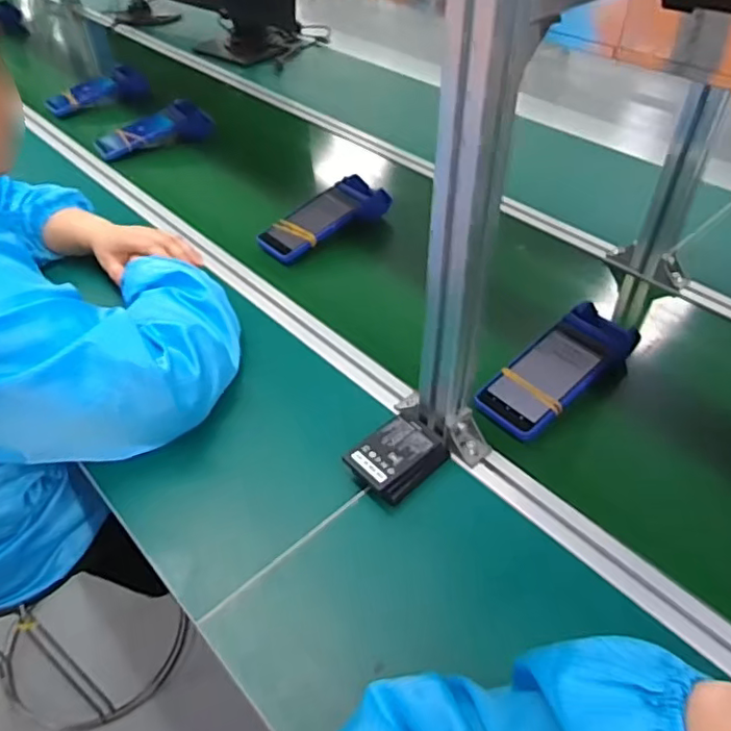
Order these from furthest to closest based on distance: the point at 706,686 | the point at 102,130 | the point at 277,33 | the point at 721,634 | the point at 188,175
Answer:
the point at 188,175, the point at 277,33, the point at 102,130, the point at 721,634, the point at 706,686

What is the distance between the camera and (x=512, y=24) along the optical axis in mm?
393

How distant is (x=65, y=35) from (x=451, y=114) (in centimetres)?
208.1

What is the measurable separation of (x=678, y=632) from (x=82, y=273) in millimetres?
896

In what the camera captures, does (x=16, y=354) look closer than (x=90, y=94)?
Yes

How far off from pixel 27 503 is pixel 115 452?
186mm

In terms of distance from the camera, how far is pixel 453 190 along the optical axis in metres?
0.47

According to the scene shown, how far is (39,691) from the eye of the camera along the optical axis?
1237mm

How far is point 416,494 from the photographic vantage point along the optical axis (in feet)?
2.06

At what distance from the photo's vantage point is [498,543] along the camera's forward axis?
0.60 meters

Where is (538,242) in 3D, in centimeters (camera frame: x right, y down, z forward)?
(26.6, -18.9, 94.1)

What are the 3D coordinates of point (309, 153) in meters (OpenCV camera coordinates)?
(-0.153, -0.581, 1.684)

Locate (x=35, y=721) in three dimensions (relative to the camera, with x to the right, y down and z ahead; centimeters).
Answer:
(-65.7, 70.9, 122.4)

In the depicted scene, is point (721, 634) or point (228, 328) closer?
point (721, 634)

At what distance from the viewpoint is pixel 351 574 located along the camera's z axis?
0.57 m

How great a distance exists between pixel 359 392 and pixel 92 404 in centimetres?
29.4

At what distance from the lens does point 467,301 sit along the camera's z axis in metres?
0.54

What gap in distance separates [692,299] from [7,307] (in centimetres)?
84.7

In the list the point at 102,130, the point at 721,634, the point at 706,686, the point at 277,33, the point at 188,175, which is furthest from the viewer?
the point at 188,175

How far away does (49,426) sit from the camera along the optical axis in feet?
2.06

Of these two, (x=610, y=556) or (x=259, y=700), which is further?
(x=610, y=556)

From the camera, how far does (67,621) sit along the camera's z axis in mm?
1228

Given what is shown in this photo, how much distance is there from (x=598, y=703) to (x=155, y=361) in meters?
0.49
